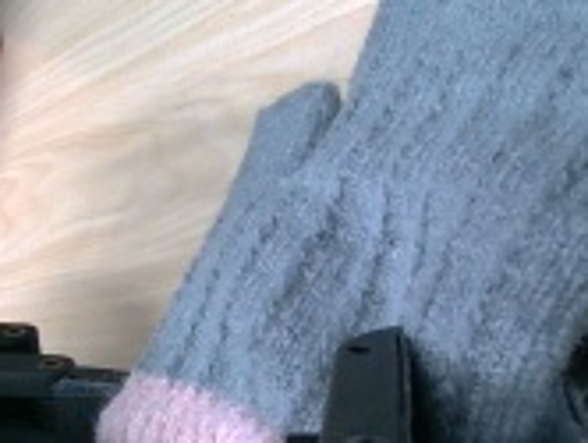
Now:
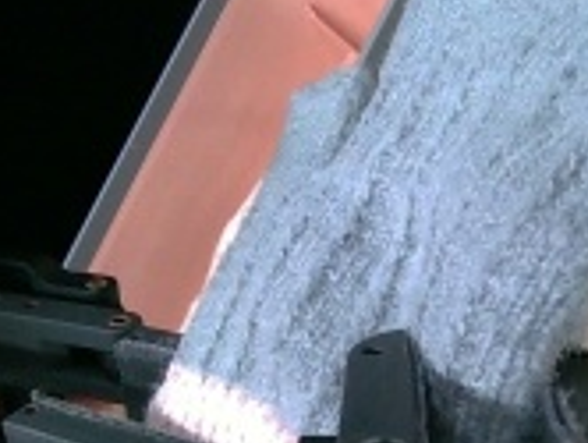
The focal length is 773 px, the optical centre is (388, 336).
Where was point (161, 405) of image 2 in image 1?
moved
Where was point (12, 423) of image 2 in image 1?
moved
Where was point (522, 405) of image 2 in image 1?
moved
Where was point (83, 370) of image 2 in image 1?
moved
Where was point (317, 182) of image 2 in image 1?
moved
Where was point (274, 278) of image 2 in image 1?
moved
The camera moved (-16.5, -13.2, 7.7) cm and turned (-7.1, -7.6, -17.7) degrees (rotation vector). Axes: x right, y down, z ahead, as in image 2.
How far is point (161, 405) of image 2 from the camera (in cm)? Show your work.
Match in image 1: it moved, so can't triangulate
Estimated depth ≈ 14.6 cm
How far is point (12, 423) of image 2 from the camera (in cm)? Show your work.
Match in image 1: it moved, so can't triangulate
Estimated depth ≈ 14.2 cm
